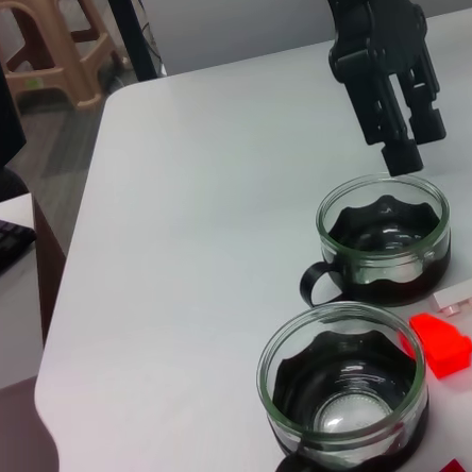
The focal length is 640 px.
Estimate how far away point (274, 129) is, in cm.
55.3
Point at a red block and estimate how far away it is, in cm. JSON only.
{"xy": [448, 349], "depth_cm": 32.8}
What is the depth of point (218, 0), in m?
0.743
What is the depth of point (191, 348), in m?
0.375
